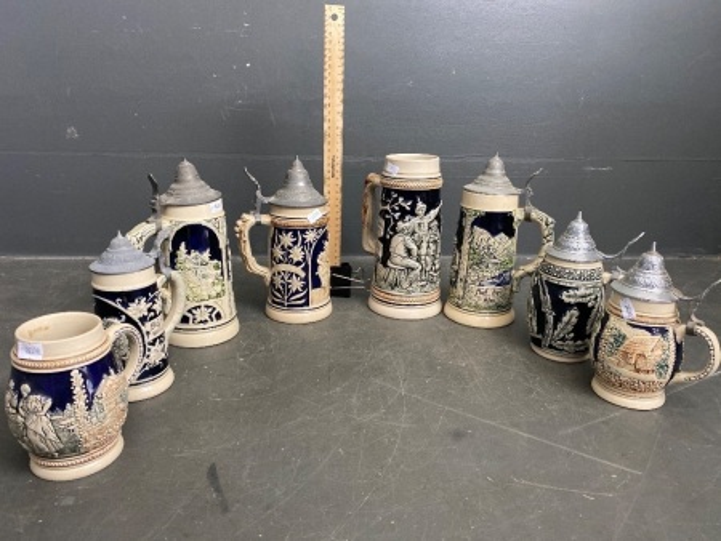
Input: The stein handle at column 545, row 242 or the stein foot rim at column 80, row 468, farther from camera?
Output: The stein handle is deeper.
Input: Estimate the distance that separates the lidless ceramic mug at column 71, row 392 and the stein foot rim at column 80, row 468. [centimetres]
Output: Best guess: 7.1 cm.
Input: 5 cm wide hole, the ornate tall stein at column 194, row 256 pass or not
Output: no
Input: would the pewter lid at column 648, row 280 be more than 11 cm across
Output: no
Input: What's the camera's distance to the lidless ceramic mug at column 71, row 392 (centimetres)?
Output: Somewhere near 72.3 cm.
